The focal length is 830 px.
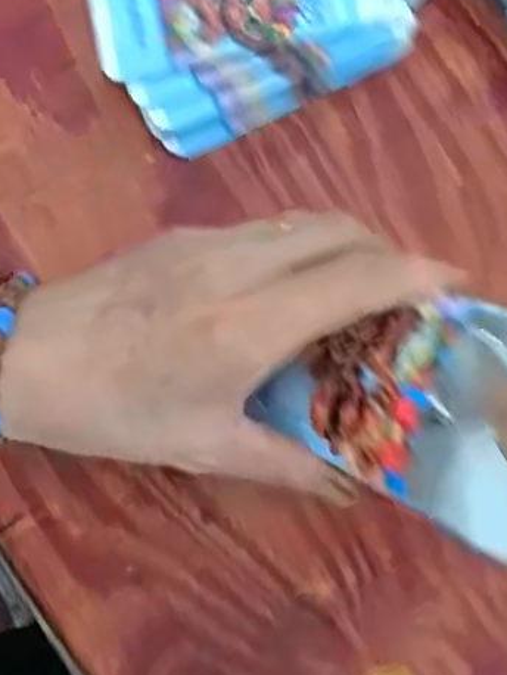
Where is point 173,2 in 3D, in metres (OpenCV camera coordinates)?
(-0.037, -0.156, 0.366)

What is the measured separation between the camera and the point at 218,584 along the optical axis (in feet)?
1.181

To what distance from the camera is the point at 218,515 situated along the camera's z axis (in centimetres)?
36.8

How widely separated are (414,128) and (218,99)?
96 millimetres

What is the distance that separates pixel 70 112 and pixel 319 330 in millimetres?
193

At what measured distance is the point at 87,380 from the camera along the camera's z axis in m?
0.261

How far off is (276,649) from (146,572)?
61 millimetres

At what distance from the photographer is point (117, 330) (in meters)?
0.266

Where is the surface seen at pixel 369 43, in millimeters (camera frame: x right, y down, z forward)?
(54, -137, 376)

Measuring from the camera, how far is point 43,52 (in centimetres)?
38.8

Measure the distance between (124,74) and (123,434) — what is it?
18.2 centimetres

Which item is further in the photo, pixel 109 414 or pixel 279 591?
pixel 279 591

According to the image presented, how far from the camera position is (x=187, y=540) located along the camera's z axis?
35.9cm

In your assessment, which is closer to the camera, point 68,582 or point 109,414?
point 109,414

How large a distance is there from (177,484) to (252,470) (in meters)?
0.086

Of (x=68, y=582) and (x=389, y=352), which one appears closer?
(x=389, y=352)

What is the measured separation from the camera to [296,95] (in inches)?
15.08

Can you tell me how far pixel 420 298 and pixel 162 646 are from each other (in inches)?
7.23

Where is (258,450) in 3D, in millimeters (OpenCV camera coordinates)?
(1, 36, 282)

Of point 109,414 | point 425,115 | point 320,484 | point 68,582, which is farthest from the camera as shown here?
point 425,115

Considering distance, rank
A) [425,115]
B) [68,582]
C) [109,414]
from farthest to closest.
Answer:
[425,115]
[68,582]
[109,414]

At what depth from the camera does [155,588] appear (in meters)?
0.360

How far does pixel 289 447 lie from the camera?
0.937 ft
